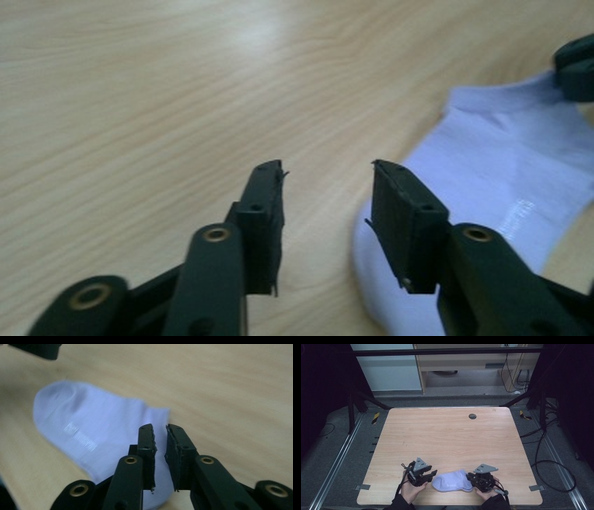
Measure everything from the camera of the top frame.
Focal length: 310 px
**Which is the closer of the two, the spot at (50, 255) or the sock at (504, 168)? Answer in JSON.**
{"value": "spot at (50, 255)"}

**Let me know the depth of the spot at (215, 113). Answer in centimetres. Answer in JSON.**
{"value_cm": 18.9}

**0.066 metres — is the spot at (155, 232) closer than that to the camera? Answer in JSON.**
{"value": false}

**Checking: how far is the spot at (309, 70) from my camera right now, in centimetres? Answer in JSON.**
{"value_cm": 21.6}

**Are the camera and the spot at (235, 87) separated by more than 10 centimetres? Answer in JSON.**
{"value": true}

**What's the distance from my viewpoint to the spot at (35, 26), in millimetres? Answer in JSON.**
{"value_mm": 219}

